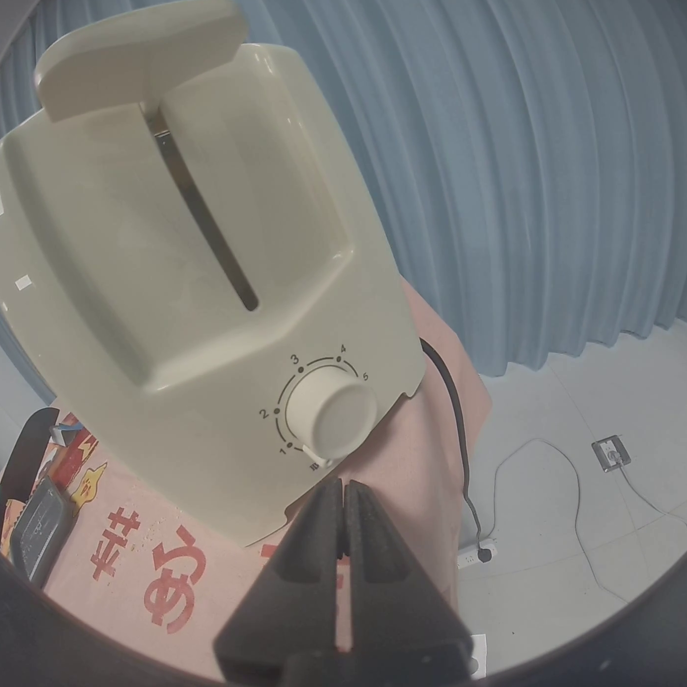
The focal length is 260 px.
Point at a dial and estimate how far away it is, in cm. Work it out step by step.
Pixel: (331, 407)
Edges: (305, 449), (354, 375)
Size in the image = √((354 − 305)² + (449 − 375)²) = 89 px
Actual size ≈ 2.8 cm
Distance from the camera = focal length × actual size ÷ size in the image = 260 × 2.8 ÷ 89 = 8.2 cm
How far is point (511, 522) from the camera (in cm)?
59.7
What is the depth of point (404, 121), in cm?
52.3
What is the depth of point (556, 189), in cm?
54.6
